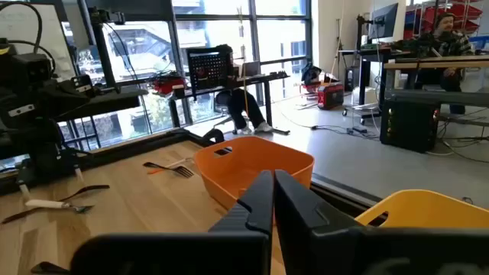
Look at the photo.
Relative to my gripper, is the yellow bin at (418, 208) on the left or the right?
Right

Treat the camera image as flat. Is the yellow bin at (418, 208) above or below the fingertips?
Below

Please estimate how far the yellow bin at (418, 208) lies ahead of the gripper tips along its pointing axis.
141 millimetres

